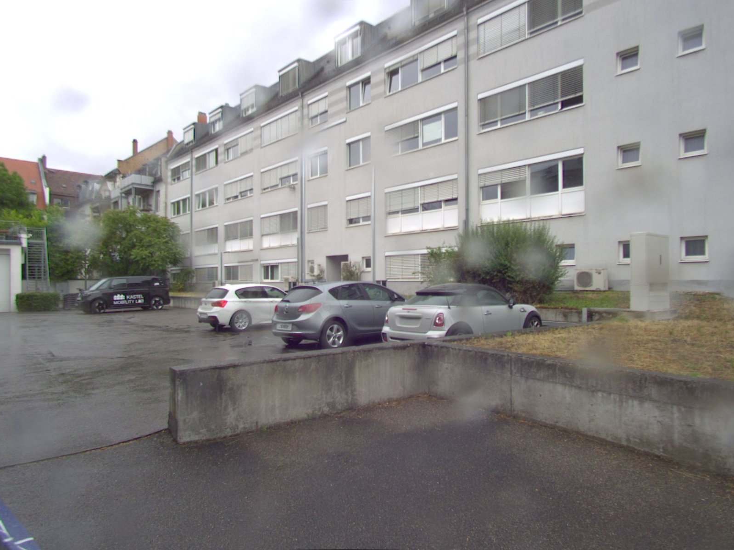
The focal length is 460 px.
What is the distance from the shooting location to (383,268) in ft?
74.8

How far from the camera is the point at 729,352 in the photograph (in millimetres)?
4983

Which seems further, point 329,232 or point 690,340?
point 329,232

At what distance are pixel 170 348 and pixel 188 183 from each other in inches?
1270

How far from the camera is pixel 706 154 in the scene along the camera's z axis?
45.1 feet

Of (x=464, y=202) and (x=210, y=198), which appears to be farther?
(x=210, y=198)

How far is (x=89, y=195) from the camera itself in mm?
54425

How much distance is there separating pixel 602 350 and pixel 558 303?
7735 millimetres

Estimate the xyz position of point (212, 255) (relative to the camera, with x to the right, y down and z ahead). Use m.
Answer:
(-12.27, -1.47, 35.85)

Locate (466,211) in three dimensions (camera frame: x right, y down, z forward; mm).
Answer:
(4122, -2584, 19248)

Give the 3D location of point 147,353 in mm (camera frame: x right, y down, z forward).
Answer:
(-4872, 1697, 9993)

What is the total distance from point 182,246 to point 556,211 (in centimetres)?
3066

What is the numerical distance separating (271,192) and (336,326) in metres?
21.8

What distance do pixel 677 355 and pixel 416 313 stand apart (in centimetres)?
410

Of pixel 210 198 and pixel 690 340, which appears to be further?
pixel 210 198

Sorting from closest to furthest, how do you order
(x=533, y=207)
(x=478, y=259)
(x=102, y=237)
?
1. (x=478, y=259)
2. (x=533, y=207)
3. (x=102, y=237)

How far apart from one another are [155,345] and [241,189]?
23.7m

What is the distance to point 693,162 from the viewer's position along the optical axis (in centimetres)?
1394

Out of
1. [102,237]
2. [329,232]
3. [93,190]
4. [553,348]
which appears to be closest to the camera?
[553,348]

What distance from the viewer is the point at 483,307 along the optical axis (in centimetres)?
852

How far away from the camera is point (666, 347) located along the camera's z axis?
17.7ft

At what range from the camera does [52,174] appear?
67307 millimetres

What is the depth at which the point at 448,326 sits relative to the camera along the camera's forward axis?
7.84 metres
